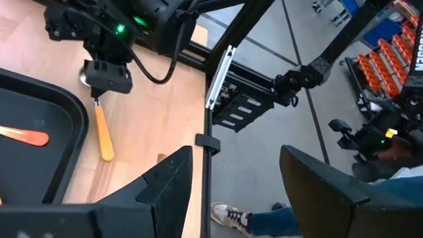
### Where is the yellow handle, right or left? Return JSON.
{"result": "left"}

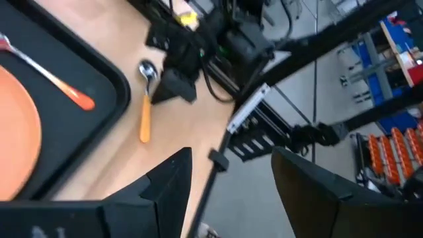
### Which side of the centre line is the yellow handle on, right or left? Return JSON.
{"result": "left"}

